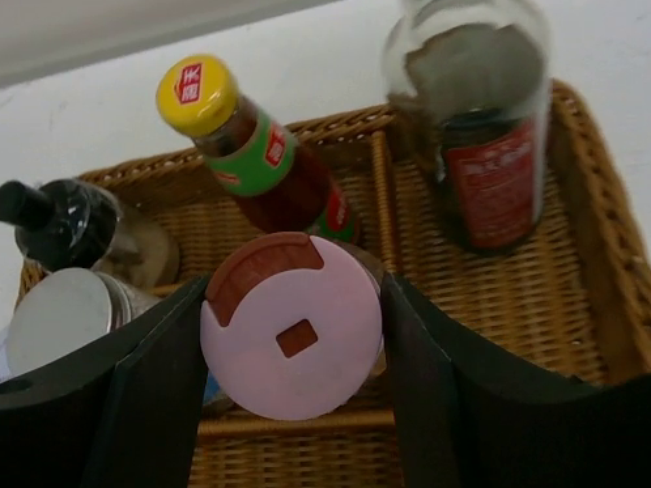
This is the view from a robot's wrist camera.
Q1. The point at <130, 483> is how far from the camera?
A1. Estimated at 8.0 centimetres.

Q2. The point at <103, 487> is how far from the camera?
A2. Estimated at 7.0 centimetres.

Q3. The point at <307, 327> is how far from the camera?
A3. Estimated at 12.4 centimetres.

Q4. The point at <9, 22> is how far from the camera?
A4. Estimated at 51.8 centimetres.

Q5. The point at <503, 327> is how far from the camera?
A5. Estimated at 31.7 centimetres.

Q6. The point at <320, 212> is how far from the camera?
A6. Estimated at 28.6 centimetres.

